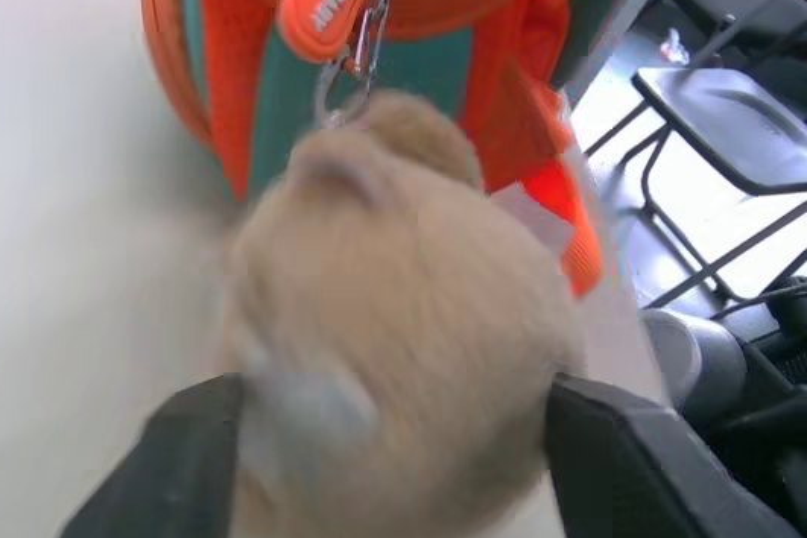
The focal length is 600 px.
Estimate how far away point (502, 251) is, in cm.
9.6
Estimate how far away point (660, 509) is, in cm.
6.6
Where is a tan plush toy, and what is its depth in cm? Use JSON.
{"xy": [400, 336], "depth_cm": 8.8}
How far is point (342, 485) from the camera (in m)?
0.091
